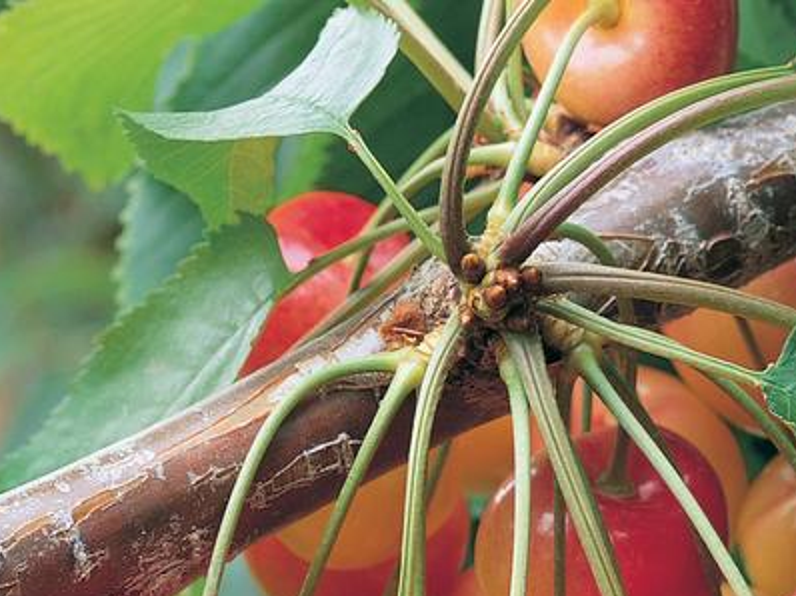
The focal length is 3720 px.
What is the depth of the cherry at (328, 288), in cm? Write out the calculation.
Edge pixels: (239, 376), (405, 234)
Actual size ≈ 2.5 cm
Size in pixels = √((405 - 239)² + (376 - 234)²) = 218 px
Depth = focal length × actual size / size in pixels = 3720 × 2.5 / 218 = 42.7 cm
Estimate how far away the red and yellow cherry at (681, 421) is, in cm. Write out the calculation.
Edge pixels: (575, 382), (748, 480)
Actual size ≈ 2.4 cm
Size in pixels = √((748 - 575)² + (480 - 382)²) = 199 px
Depth = focal length × actual size / size in pixels = 3720 × 2.4 / 199 = 44.9 cm
